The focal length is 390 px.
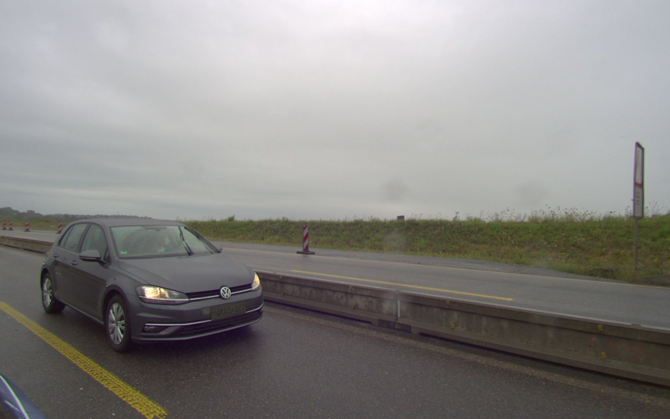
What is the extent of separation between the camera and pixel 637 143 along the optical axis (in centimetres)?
1057

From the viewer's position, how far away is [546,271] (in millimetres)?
11591

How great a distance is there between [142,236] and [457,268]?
9162mm

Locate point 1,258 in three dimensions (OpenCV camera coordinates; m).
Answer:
(-12.54, 1.80, 13.98)

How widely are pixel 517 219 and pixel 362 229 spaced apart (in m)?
9.24

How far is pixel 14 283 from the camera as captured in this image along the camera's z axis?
27.7ft

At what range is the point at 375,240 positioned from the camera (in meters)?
23.6

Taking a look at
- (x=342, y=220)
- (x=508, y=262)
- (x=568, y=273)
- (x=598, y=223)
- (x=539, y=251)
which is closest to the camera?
(x=568, y=273)

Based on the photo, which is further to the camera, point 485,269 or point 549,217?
point 549,217

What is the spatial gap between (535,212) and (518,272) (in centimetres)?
1261

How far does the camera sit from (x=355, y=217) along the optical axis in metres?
30.5

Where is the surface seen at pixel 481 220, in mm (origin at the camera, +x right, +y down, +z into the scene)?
(8906, 655, 23964)

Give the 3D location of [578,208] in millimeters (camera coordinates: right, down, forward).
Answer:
(12889, -38, 20987)

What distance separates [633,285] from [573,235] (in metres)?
9.44

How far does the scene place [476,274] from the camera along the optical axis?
10.6 meters

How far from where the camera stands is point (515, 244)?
61.5 feet

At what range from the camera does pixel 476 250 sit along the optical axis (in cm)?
1926

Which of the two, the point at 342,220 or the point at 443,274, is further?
the point at 342,220

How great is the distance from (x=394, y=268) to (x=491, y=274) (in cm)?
267

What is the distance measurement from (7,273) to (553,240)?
66.6 feet

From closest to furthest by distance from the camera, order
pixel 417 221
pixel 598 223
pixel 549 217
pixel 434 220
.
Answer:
pixel 598 223
pixel 549 217
pixel 417 221
pixel 434 220

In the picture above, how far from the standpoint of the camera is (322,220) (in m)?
33.1

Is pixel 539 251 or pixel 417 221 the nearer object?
pixel 539 251
